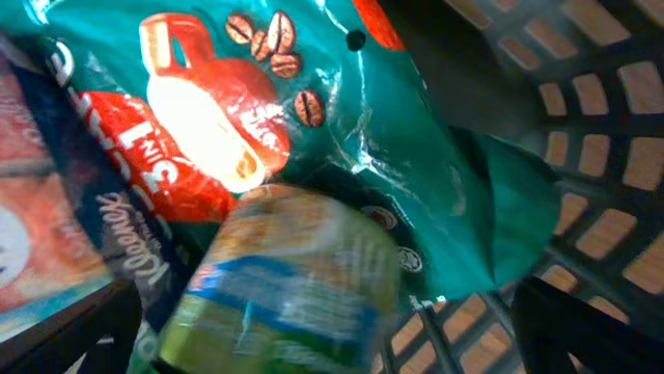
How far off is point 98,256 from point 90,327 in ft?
0.222

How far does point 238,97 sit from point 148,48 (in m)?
0.036

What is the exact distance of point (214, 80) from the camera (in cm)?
11.5

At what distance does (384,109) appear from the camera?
0.336 ft

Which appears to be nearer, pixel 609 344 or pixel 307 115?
pixel 609 344

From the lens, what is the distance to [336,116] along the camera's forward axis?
0.352ft

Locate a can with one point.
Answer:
[280,275]

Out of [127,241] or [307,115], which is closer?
[307,115]

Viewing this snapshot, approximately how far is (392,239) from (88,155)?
0.135 meters

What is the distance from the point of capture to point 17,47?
0.475 feet

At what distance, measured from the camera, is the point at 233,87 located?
4.49 inches

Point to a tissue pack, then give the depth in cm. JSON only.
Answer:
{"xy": [43, 217], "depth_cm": 12.4}

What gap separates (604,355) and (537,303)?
18mm

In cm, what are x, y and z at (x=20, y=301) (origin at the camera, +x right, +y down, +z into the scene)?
(-10.0, 3.8, 10.8)

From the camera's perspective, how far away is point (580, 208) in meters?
0.223

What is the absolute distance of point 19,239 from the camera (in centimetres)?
11.6

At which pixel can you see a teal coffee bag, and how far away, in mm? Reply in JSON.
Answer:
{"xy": [342, 114], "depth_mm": 106}

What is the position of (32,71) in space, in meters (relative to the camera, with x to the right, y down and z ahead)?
(-0.130, -0.050, 0.146)

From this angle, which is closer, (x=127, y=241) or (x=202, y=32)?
(x=202, y=32)

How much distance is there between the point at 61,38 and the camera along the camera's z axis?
13.0 centimetres
